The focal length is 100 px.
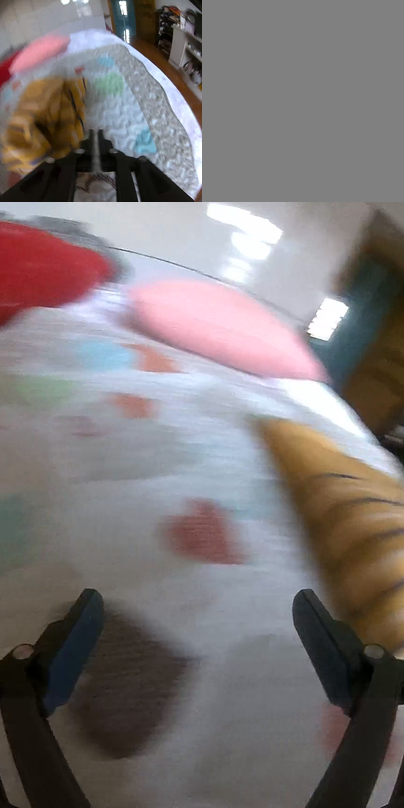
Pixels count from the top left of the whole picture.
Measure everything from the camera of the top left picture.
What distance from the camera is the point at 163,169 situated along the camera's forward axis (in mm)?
113

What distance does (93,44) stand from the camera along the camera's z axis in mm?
486

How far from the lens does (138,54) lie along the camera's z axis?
1.180 ft

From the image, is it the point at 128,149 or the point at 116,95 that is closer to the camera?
the point at 128,149

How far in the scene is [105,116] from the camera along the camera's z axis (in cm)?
19.6

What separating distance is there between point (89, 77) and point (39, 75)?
0.266 meters

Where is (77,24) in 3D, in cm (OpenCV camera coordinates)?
(-46.0, -164.2, 149.7)

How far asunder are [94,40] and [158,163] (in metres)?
0.699

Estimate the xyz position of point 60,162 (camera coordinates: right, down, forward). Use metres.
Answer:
(-0.031, 0.048, 0.058)

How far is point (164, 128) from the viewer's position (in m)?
0.164

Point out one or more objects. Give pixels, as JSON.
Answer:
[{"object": "garment", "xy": [46, 111]}]

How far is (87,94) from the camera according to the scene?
244mm

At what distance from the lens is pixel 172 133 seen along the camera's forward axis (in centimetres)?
15.4

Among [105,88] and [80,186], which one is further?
[105,88]

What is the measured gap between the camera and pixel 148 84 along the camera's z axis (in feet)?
0.793

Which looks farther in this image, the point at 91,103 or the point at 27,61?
the point at 27,61

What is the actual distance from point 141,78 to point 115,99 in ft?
0.361

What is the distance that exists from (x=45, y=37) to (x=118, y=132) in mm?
712
